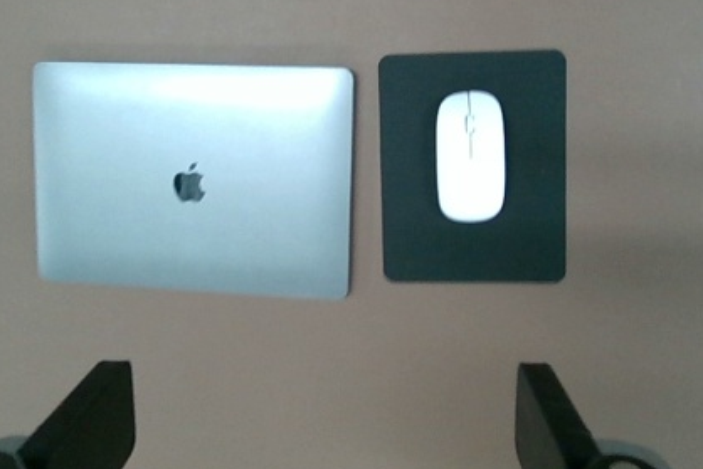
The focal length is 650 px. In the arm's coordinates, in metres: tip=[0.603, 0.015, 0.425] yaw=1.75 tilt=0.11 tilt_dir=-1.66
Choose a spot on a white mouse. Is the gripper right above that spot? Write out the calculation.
White mouse: at (470, 133)
Going straight down, the gripper lands at: (403, 189)
Gap right in the picture ≈ 0.060 m
Gap up in the picture ≈ 0.051 m
Picture right, in the arm's axes = (cos(yaw), sin(yaw)) = (cos(1.75), sin(1.75)) = (-0.178, 0.984)
Picture up, in the arm's axes = (-sin(yaw), cos(yaw)) = (-0.984, -0.178)
Move = gap right × picture right + gap up × picture up = 0.060 × (-0.178, 0.984) + 0.051 × (-0.984, -0.178) = (-0.061, 0.050) m
New position = tip + move = (0.603, 0.015) + (-0.061, 0.050) = (0.542, 0.065) m
Distance to move = √((-0.061)² + 0.050²) = 0.079 m
Lined up (within 0.02 m)? 0.079 ≥ 0.02, so no
